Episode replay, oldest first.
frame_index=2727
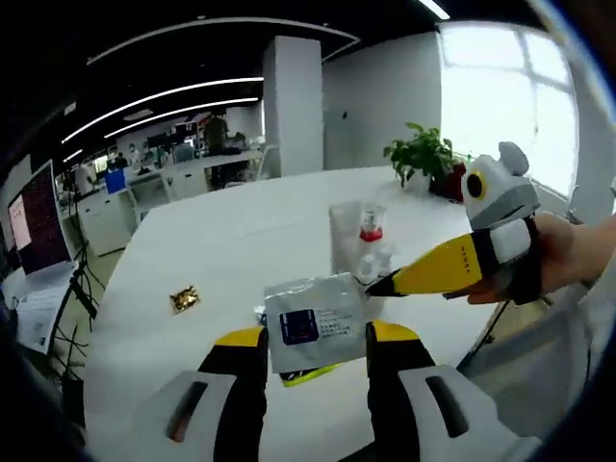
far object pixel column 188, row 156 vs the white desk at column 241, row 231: Pixel column 188, row 156
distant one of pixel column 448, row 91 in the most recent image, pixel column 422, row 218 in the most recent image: Pixel column 448, row 91 in the most recent image
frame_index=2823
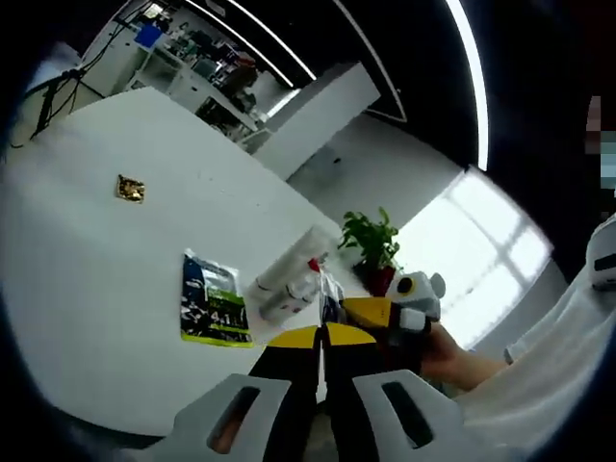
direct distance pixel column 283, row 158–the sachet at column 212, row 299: 296.0 cm
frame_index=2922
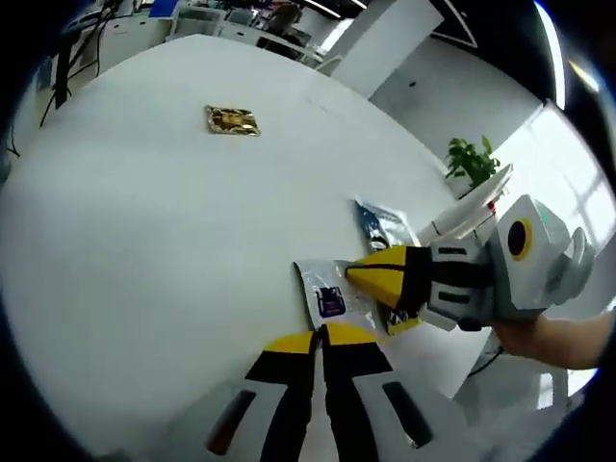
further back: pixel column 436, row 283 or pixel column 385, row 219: Pixel column 385, row 219
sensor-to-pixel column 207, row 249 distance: 11.7 cm
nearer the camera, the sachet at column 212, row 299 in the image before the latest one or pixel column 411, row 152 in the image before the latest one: The sachet at column 212, row 299 in the image before the latest one
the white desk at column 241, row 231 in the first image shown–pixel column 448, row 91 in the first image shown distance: 260.3 cm
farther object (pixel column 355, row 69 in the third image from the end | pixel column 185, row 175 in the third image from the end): Pixel column 355, row 69 in the third image from the end
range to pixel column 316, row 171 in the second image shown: 372.6 cm
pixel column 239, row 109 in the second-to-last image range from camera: 244.5 cm
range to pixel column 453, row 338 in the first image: 24.8 cm
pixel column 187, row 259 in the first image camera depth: 47.8 cm
